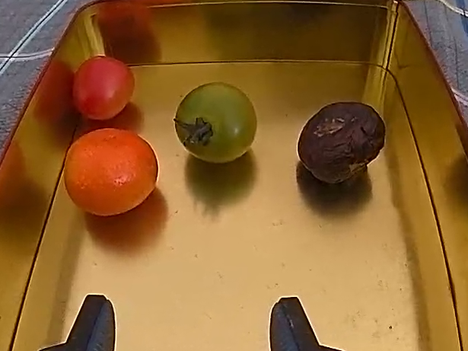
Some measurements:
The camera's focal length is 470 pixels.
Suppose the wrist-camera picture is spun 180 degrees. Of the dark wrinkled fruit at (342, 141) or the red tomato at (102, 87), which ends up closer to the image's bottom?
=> The red tomato.
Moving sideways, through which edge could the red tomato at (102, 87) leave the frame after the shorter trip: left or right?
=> Left.
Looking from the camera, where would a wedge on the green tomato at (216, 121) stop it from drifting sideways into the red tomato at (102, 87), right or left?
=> Left.
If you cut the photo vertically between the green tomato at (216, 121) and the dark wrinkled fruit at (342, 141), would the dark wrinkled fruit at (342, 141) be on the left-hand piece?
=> No.
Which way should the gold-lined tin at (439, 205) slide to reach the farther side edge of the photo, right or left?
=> Left.
